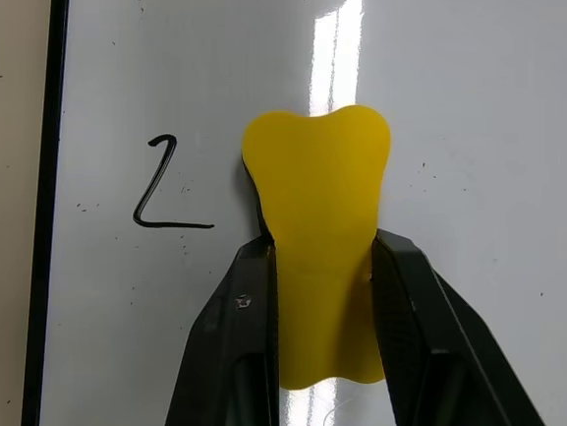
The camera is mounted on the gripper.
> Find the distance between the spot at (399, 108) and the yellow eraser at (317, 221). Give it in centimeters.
4.8 cm
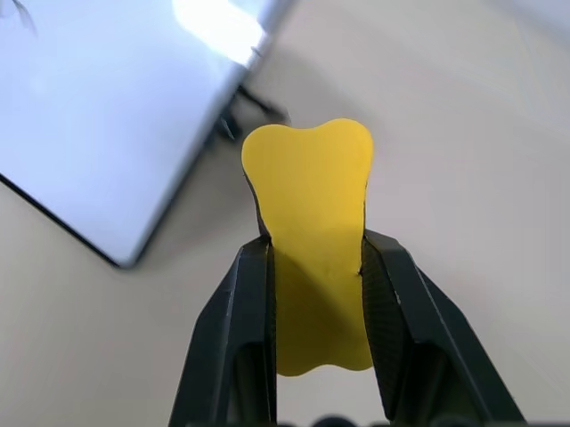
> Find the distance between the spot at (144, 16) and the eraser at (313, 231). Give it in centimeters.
17.3 cm
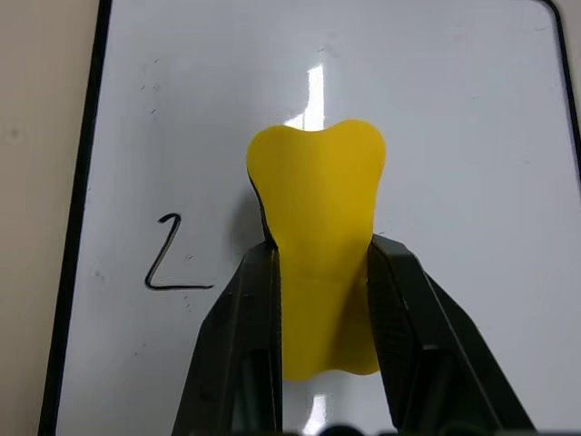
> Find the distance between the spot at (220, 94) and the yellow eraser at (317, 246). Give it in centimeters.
7.9 cm
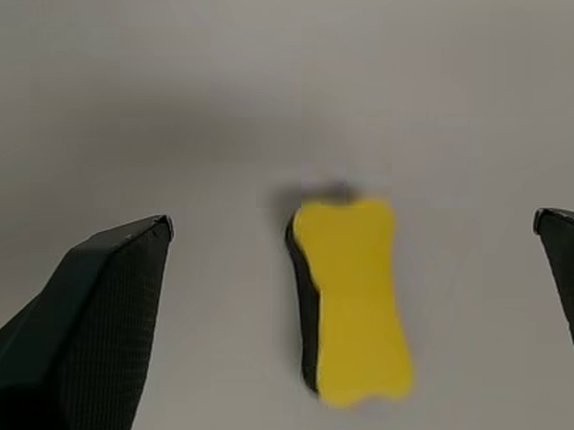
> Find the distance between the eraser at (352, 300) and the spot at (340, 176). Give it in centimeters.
4.9 cm
